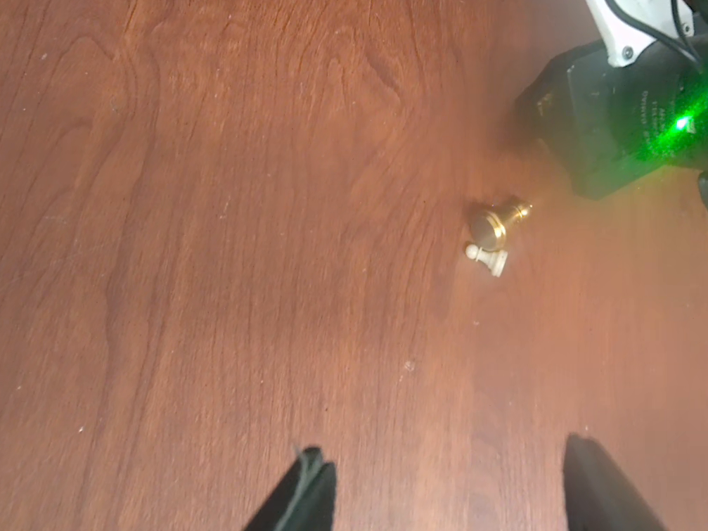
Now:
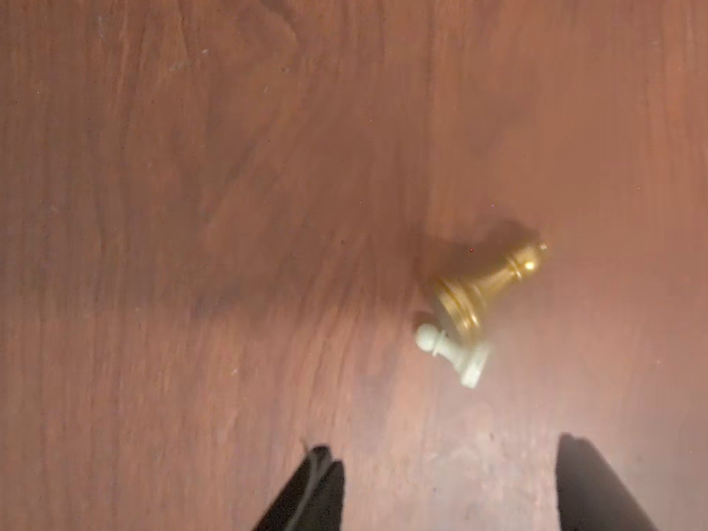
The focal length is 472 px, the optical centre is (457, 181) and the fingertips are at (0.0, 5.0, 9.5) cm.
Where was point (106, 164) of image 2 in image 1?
[299, 154]
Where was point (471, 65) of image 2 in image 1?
[487, 117]
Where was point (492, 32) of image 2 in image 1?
[497, 103]
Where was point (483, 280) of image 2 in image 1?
[504, 214]
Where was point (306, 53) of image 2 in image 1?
[405, 106]
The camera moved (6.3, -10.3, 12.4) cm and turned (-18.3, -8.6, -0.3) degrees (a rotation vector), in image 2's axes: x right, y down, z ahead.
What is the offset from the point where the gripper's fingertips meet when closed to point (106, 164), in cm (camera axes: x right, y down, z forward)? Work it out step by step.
Same point in image 1: (299, 154)
Lens distortion: small
With the camera's turn undone = (299, 154) rotated by (18.3, 8.6, 0.3) degrees = (367, -2)
Shift in x = 367 − 106 = 261 px
Pixels from centre = 367 − 457 = -90 px
Depth = (focal length × move right − pixels from centre × move ahead) / shift = (472 × 6.3 − (-90) × 12.4) / 261 = (2973.6 − (-1116)) / 261 = 4089.6 / 261 = 15.7 cm
Right of the camera = (x − centre x) × depth / focal length = (106 − 457) × 15.7 / 472 = -11.7 cm
Down from the camera = (y − centre y) × depth / focal length = (164 − 181) × 15.7 / 472 = -0.6 cm
From the fingertips = (right, down, depth) − fingertips = (-11.7, -0.6, 15.7) − (0.0, 5.0, 9.5) = (-11.7, -5.6, 6.2) cm
Between the fingers? no
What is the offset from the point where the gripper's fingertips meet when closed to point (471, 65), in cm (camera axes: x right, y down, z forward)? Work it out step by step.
Same point in image 1: (487, 117)
Lens distortion: small
With the camera's turn undone = (487, 117) rotated by (18.3, 8.6, 0.3) degrees = (568, -53)
Shift in y = -53 − 65 = -118 px
Pixels from centre = -53 − 181 = -234 px
Depth = (focal length × move down − pixels from centre × move ahead) / shift = (472 × (-10.3) − (-234) × 12.4) / (-118) = (-4861.6 − (-2901.6)) / (-118) = -1960 / (-118) = 16.6 cm
Right of the camera ≈ 0.5 cm
Down from the camera ≈ -3.8 cm
From the fingertips = (right, down, depth) − fingertips = (0.5, -3.8, 16.6) − (0.0, 5.0, 9.5) = (0.5, -8.8, 7.1) cm
Between the fingers? no
